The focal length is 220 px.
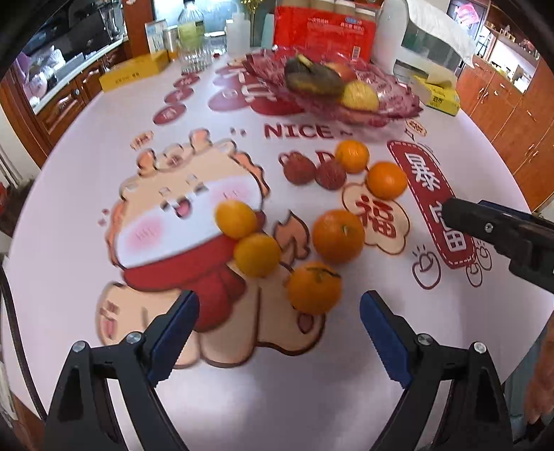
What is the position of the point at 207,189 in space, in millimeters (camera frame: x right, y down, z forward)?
(-70, -37, 215)

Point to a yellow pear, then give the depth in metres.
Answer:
(360, 96), 0.240 metres

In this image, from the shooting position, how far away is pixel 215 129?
0.869 feet

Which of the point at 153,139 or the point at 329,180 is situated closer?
the point at 329,180

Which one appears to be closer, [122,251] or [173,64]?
[122,251]

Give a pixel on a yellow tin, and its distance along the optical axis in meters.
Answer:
(135, 70), 0.358 meters

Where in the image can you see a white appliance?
[420, 41]

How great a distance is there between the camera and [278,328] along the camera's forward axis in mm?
155

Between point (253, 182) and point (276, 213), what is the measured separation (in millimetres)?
43

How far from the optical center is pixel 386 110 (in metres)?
0.287

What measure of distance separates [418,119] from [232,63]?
432mm

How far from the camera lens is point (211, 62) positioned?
1.349ft

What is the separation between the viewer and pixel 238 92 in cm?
32.3

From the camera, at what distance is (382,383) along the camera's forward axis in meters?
0.133

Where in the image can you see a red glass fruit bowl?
[395,110]

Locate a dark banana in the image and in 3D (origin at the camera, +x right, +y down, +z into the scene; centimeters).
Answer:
(314,81), at (3.9, -15.5, 19.6)

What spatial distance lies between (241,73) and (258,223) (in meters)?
0.363

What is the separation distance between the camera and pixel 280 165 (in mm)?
238

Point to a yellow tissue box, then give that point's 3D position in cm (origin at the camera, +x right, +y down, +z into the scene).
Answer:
(438, 95), at (40.2, -33.0, 36.4)

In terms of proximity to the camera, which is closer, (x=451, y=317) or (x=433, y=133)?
(x=451, y=317)

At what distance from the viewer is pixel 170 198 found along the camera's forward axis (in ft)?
0.678

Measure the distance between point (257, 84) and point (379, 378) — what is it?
1.490 feet

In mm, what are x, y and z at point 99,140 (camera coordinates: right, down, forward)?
(-301, -148, 260)
